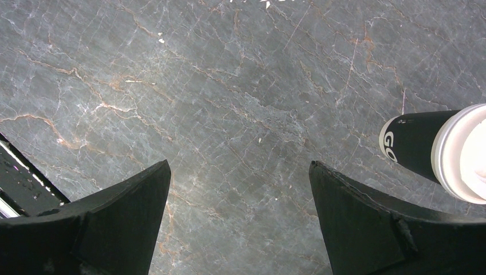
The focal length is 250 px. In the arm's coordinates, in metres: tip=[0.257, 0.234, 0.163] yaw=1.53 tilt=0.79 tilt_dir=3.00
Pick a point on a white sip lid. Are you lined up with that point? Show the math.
White sip lid: at (458, 156)
Spot straight below the gripper: (227, 139)
Gap right in the image: about 0.185 m
Gap up in the image: about -0.003 m
Image right, in the arm's axes = (cos(yaw), sin(yaw)) = (cos(1.53), sin(1.53)) = (0.041, 0.999)
Image up, in the arm's axes = (-sin(yaw), cos(yaw)) = (-0.999, 0.041)
Move = gap right * image right + gap up * image up = 0.185 * (0.041, 0.999) + (-0.003) * (-0.999, 0.041) = (0.011, 0.185) m
Goal = tip + move = (0.257, 0.234) + (0.011, 0.185) = (0.268, 0.419) m
Distance to move = sqrt(0.011^2 + 0.185^2) = 0.185 m
Lined up (within 0.02 m)? 0.185 >= 0.02, so no
